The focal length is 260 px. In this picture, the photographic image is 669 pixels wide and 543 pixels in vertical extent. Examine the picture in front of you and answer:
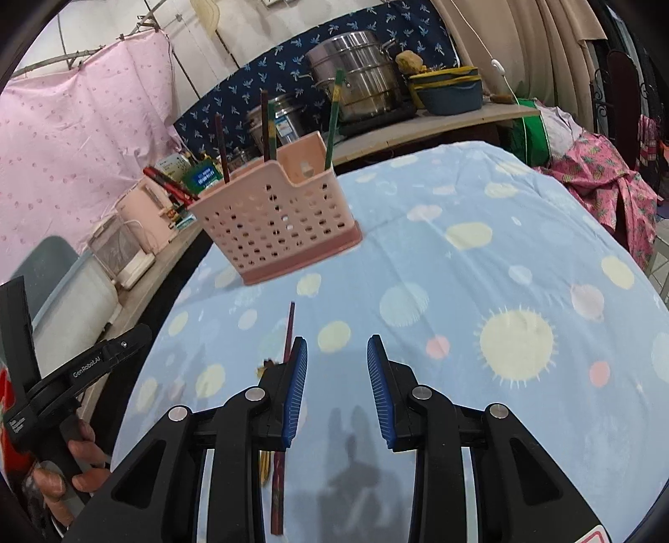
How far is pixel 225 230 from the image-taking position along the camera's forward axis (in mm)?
303

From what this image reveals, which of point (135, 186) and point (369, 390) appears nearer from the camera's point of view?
point (369, 390)

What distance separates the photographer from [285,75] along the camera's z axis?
88.5 centimetres

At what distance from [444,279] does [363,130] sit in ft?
2.373

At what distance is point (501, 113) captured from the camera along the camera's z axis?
1.611 feet

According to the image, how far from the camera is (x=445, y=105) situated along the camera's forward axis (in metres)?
0.588

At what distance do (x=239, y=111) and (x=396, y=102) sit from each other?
77.7 cm

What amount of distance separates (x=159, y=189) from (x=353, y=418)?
2.781 ft

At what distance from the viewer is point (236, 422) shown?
2.45 inches

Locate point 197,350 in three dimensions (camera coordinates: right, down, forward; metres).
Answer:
(-0.185, 0.093, 0.302)

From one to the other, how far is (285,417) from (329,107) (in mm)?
1279

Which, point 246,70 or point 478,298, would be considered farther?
point 246,70

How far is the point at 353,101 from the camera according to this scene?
2.276ft

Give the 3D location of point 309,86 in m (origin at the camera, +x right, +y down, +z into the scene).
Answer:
(-0.121, -0.881, 0.927)

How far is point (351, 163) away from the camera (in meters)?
0.645

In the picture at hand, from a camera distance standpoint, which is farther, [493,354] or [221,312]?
[221,312]

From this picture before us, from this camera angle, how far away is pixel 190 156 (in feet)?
3.333

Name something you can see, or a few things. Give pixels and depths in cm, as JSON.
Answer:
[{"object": "dark red chopstick", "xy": [278, 484], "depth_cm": 14.3}]
